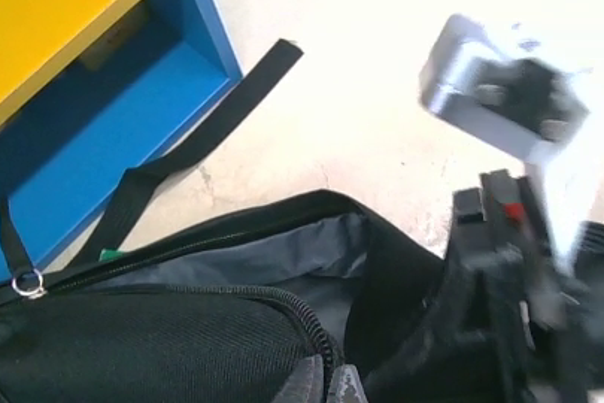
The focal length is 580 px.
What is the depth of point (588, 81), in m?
0.154
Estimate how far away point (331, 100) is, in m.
0.465
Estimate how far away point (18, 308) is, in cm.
32.7
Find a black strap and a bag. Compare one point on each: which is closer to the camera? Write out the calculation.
Black strap: at (136, 188), depth ≈ 44.7 cm
Bag: at (106, 375), depth ≈ 31.6 cm
Depths: 31.6 < 44.7
Answer: bag
